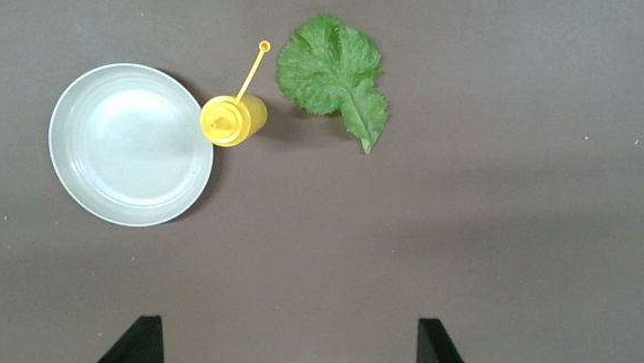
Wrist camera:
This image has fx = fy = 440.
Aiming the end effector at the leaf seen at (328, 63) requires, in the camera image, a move up.
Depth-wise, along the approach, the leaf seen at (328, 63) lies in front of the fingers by 36.9 cm.
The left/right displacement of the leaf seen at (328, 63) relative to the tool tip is 2.1 cm to the right.
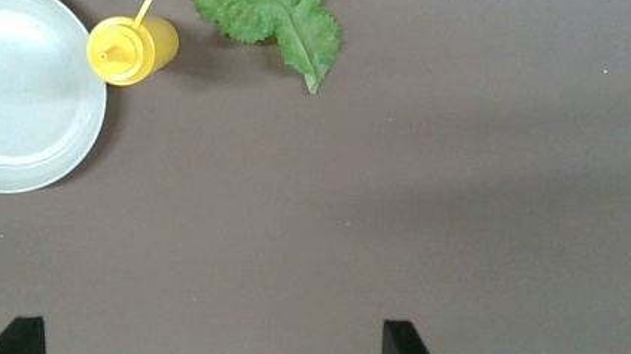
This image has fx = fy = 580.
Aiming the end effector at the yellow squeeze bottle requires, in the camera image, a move up.
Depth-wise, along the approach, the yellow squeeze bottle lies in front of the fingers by 23.6 cm.
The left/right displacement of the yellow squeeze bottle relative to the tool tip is 7.3 cm to the left.
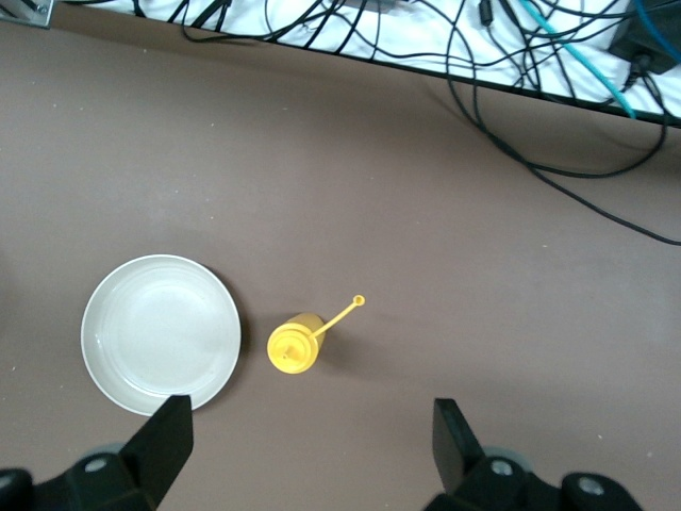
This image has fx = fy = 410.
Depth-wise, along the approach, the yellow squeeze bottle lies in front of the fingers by 21.2 cm.
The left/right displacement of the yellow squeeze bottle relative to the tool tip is 3.2 cm to the left.
